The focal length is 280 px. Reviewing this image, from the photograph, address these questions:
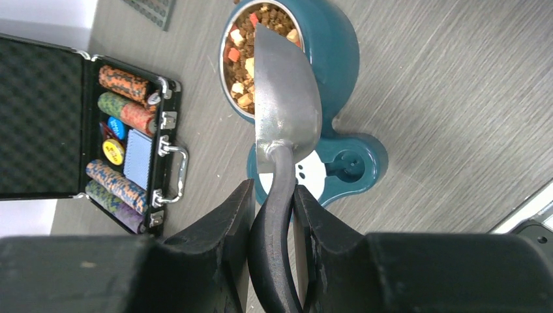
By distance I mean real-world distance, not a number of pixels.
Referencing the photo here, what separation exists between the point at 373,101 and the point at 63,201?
2.678 ft

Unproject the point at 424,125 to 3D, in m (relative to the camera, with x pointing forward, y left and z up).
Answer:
(0.281, -0.147, 0.032)

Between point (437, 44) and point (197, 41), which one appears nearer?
point (437, 44)

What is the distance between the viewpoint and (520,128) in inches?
9.57

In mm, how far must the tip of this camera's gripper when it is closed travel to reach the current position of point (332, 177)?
163

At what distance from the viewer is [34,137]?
0.521 m

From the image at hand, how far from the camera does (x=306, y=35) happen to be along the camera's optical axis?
0.254 m

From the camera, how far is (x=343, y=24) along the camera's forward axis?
0.956 feet

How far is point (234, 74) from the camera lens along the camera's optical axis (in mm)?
337

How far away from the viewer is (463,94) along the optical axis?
0.261m

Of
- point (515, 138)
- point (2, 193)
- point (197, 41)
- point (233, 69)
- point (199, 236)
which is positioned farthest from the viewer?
point (2, 193)

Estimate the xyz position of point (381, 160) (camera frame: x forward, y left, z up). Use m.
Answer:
(0.285, -0.105, -0.003)

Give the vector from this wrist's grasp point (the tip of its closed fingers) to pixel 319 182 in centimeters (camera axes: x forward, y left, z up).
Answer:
(16.9, -4.9, -1.2)

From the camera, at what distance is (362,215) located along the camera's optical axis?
1.076ft

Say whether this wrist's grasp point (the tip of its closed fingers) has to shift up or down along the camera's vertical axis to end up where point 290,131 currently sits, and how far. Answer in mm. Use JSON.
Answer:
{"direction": "up", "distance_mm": 31}

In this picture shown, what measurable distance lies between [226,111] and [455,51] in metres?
0.285

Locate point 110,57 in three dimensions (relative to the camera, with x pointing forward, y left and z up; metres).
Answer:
(0.535, 0.321, 0.192)

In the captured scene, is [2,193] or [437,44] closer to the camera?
[437,44]

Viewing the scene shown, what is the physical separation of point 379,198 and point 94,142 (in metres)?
0.535

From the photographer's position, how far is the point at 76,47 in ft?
1.914

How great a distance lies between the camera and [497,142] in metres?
0.253

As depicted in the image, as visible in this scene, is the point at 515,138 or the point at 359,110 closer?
the point at 515,138

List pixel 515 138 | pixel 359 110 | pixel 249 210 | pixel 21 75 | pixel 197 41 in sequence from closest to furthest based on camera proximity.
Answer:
pixel 249 210, pixel 515 138, pixel 359 110, pixel 197 41, pixel 21 75

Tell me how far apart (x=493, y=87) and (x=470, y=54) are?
3.6 cm

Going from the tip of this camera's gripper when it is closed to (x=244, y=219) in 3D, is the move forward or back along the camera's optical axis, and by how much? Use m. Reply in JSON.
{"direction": "back", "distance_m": 0.044}

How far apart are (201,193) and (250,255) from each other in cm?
37.2

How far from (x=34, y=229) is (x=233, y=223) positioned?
3.252ft
